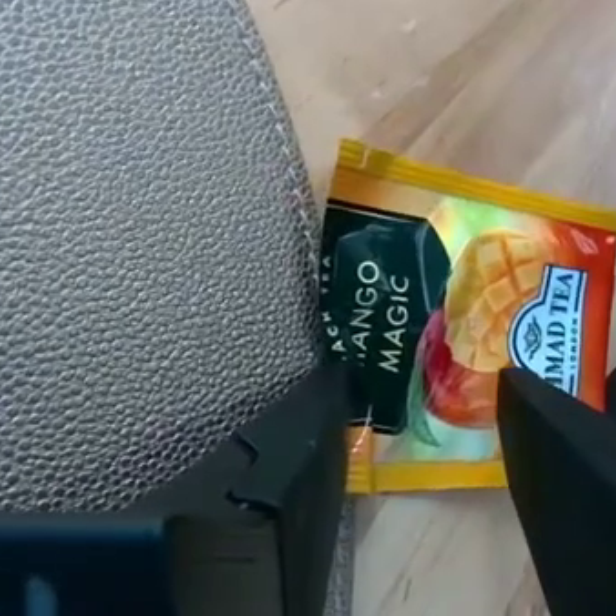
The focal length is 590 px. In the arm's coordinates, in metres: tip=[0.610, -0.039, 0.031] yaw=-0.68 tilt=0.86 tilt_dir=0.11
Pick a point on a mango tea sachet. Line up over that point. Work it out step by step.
Mango tea sachet: at (471, 338)
Going straight down, the gripper lands at: (427, 395)
Gap right in the image: about 0.009 m
Gap up in the image: about 0.011 m
Image right, in the arm's axes = (cos(yaw), sin(yaw)) = (cos(-0.68), sin(-0.68)) = (0.778, -0.629)
Image up, in the arm's axes = (-sin(yaw), cos(yaw)) = (0.629, 0.778)
Move = gap right * image right + gap up * image up = 0.009 * (0.778, -0.629) + 0.011 * (0.629, 0.778) = (0.014, 0.003) m
New position = tip + move = (0.610, -0.039) + (0.014, 0.003) = (0.624, -0.036) m
Distance to move = sqrt(0.014^2 + 0.003^2) = 0.014 m
Lined up before the move (within 0.02 m)? 0.014 < 0.02, so yes
